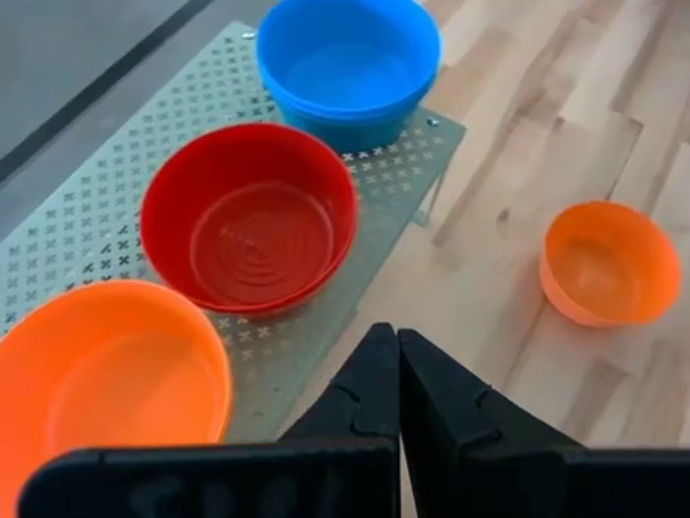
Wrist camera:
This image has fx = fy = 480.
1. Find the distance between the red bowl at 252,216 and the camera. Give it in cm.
About 29.3 centimetres.
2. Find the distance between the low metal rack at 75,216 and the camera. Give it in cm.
About 30.9 centimetres.
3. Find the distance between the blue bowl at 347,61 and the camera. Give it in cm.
About 33.3 centimetres.
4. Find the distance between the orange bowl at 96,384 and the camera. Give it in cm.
About 24.3 centimetres.
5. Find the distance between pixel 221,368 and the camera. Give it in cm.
About 22.2 centimetres.
